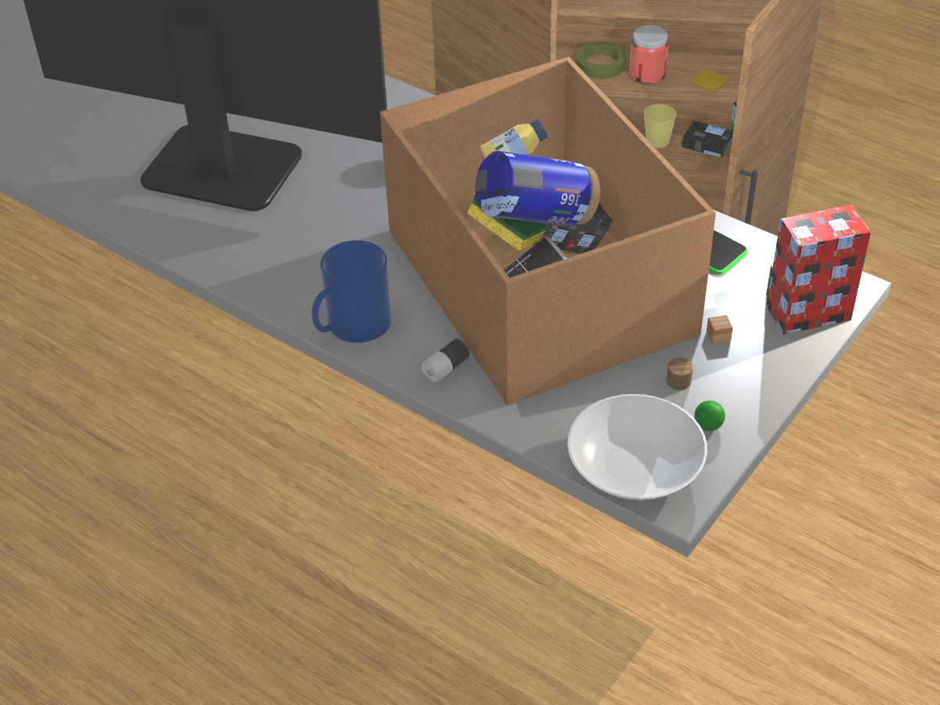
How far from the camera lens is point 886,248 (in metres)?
3.399

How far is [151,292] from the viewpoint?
334.8 cm

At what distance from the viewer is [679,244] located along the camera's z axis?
1.895 meters

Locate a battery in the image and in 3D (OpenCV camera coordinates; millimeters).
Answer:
(445, 360), at (-33, 11, 1975)

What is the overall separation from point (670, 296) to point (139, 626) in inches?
50.71

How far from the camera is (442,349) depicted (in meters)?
1.988

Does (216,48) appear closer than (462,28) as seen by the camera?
Yes

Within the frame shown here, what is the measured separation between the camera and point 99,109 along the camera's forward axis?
2.454m

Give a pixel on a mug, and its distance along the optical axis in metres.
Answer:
[354, 301], 1.991 metres

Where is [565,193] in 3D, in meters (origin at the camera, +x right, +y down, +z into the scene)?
(0.126, -0.211, 1.939)

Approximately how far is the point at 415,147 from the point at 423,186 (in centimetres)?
15.3

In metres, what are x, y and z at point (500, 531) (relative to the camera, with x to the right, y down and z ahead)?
(0.060, 0.346, 2.839)

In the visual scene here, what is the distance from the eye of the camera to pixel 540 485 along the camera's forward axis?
9.577ft

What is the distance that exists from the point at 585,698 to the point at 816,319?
0.891 metres

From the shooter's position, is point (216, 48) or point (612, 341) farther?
point (216, 48)

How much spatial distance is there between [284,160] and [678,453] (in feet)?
2.760

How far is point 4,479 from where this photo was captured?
296.0 cm

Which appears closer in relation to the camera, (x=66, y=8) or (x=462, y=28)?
(x=66, y=8)

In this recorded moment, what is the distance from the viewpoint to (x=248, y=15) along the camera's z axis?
82.53 inches
